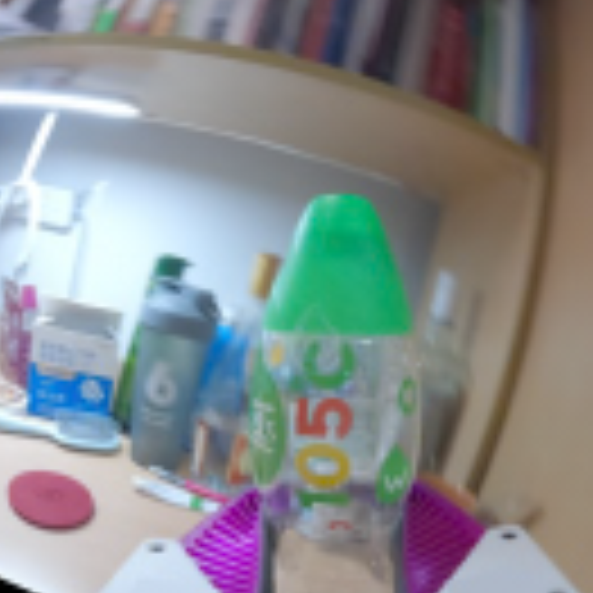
Q: Seen from the camera, which is farther off, the white container or point <242, 287>? Don't guess: give 'absent' if it isn't shown.
A: Point <242, 287>
Q: For this image, determine the depth of point <509, 418>. (in cm)
A: 36.6 cm
Q: The red coaster-like disc located at <52, 500> is how far from point <219, 24>? (in cm)
Don't guess: give 'absent' if it isn't shown.
A: 52.5 cm
Q: How far do you reckon the bookshelf located at <301, 2> is from point <24, 468>? (in cm)
Don't guess: give 'absent' if it isn't shown.
A: 60.4 cm
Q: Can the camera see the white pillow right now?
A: No
